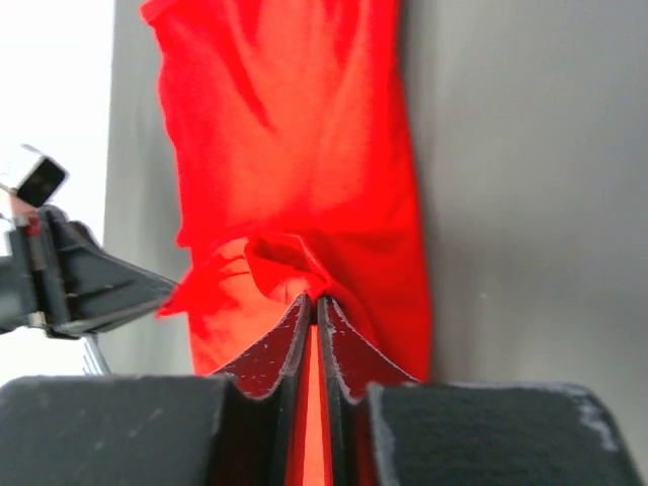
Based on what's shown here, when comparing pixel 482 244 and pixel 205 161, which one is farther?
pixel 205 161

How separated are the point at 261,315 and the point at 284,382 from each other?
19.0 cm

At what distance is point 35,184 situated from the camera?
328mm

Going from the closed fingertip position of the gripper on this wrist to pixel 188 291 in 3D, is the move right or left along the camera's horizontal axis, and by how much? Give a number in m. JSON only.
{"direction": "left", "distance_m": 0.100}

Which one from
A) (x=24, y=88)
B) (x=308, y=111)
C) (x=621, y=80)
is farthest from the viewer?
(x=24, y=88)

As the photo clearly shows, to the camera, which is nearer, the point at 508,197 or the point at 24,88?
the point at 508,197

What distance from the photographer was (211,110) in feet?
0.962

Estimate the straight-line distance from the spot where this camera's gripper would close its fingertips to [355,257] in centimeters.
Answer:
5.2

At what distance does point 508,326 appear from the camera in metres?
0.163

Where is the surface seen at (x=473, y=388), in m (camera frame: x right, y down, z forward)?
(0.013, 0.012, 0.034)

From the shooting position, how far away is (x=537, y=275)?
0.502ft

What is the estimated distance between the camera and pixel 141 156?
42.9cm

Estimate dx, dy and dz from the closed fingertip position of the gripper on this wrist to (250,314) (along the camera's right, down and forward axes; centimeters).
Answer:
(-4.5, 2.5, 11.7)

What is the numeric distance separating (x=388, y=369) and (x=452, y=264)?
0.110 metres

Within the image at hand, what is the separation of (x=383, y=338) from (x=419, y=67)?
126 mm

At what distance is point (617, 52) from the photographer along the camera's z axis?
12.8 centimetres

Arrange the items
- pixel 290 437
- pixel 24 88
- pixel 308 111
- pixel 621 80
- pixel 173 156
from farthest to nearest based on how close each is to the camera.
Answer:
pixel 24 88 → pixel 173 156 → pixel 308 111 → pixel 621 80 → pixel 290 437

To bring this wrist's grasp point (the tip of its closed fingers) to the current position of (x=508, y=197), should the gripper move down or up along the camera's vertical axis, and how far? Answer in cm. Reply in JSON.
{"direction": "up", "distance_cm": 3.9}

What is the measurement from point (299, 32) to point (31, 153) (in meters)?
0.255

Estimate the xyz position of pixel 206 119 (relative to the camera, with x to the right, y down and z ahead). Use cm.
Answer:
(-9.0, -9.6, 30.1)

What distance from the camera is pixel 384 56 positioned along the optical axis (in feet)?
0.594

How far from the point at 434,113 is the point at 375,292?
86mm

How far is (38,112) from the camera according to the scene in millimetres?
494

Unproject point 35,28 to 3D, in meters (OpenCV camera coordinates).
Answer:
(-0.333, -0.251, 0.454)

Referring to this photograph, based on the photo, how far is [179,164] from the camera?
13.26 inches

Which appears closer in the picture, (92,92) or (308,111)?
(308,111)

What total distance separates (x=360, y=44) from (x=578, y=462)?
0.630ft
